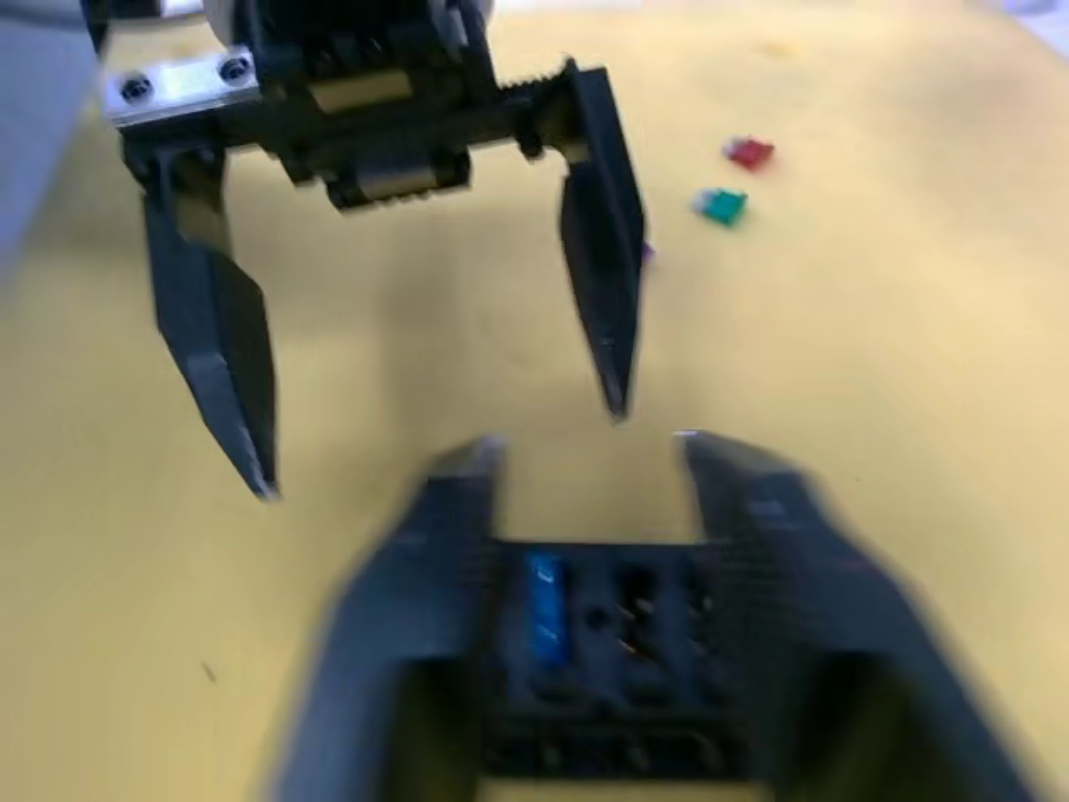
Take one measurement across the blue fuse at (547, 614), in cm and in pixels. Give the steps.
Physical size: about 2.2 cm
Endpoints: (545, 554), (550, 668)
Size in the image = sqrt((550 - 545)^2 + (668 - 554)^2) = 114 px
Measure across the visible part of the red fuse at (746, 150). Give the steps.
Physical size: about 1.8 cm
Endpoints: (730, 142), (766, 160)
Size in the image = sqrt((766 - 730)^2 + (160 - 142)^2) = 40 px
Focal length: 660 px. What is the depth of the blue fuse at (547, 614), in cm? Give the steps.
Distance = focal length * physical size / size in the image = 660 * 2.2 / 114 = 12.7 cm
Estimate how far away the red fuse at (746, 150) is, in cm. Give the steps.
Distance = focal length * physical size / size in the image = 660 * 1.8 / 40 = 29.7 cm
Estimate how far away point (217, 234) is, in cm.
13.9
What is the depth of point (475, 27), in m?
0.139
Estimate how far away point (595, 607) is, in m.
0.135
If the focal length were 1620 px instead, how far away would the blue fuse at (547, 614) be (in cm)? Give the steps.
Distance = focal length * physical size / size in the image = 1620 * 2.2 / 114 = 31.3 cm
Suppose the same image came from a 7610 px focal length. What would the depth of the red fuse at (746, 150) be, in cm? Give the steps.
Distance = focal length * physical size / size in the image = 7610 * 1.8 / 40 = 342.4 cm
